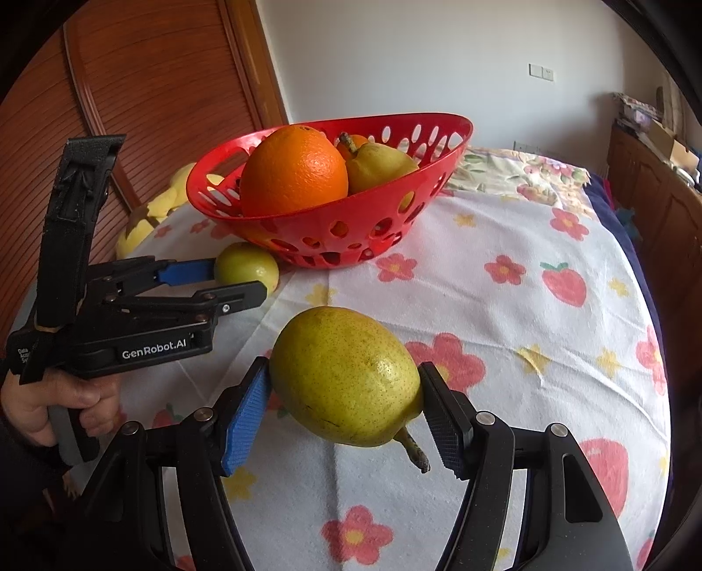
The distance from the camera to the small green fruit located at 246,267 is 18.6 cm.
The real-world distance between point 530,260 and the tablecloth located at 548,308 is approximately 5.2 cm.
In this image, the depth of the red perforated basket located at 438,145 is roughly 21.6 cm.
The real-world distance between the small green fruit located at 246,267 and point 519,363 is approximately 19.7 cm.
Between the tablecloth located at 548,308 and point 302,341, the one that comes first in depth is point 302,341.
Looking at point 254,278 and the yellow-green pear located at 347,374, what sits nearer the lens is the yellow-green pear located at 347,374.
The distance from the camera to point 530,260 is 19.3 cm.
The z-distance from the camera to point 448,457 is 7.1 cm.
